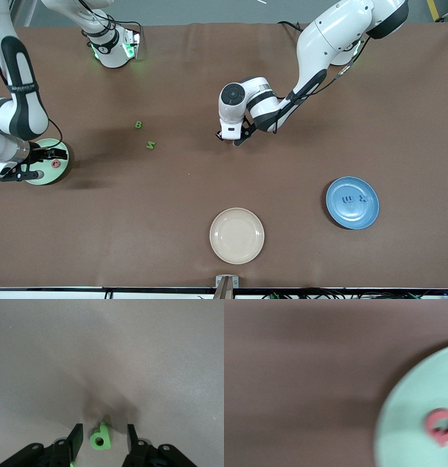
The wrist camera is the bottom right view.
**Along the viewing direction, how far away is the red letter @ <441, 425>? Report lengths in centimetres.**
Approx. 24.7 centimetres.

**Note to self: check how much farther the point at <332, 464> is from the camera than the point at <406, 341>. Report lengths in centimetres.**
Approx. 5.3 centimetres.

**how far away is the point at <378, 317> from the camera in this shot
Report lengths in centimetres.**
Approx. 23.2 centimetres.

**Work out how far the point at <425, 301> is from the camera's viewpoint. Report lengths in centimetres.**
Approx. 22.0 centimetres.

**Tell me the distance between the camera and the point at <410, 317>. Report lengths in centimetres.**
Approx. 22.6 centimetres.

**Distance of the point at <370, 326> from the lens? Report lengths in centimetres.**
Approx. 23.5 centimetres.

**the depth at the point at <382, 465>? Report lengths in centimetres.**
Approx. 25.0 centimetres.

